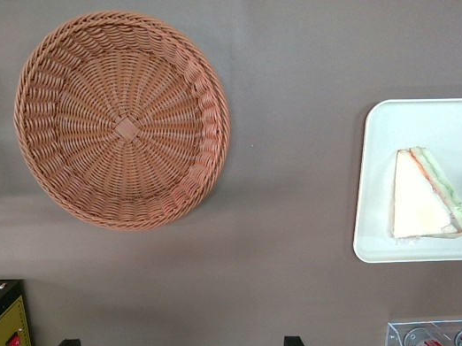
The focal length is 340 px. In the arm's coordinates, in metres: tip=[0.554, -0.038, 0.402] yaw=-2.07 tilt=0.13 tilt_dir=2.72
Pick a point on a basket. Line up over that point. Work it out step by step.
Basket: pixel (121, 114)
Going straight down, the gripper lands at: (194, 180)
Error right in the image ≈ -0.106 m
Error up in the image ≈ 0.095 m
Image right, in the arm's axes = (cos(yaw), sin(yaw)) = (cos(-2.07), sin(-2.07)) = (-0.479, -0.878)
Image up, in the arm's axes = (-sin(yaw), cos(yaw)) = (0.878, -0.479)
Move = error right × image right + error up × image up = -0.106 × (-0.479, -0.878) + 0.095 × (0.878, -0.479) = (0.134, 0.048) m
Target = tip + move = (0.554, -0.038) + (0.134, 0.048) = (0.688, 0.010) m
Length of the move = √(0.134² + 0.048²) = 0.142 m
Lined up to begin with (within 0.02 m)? 0.142 ≥ 0.02, so no
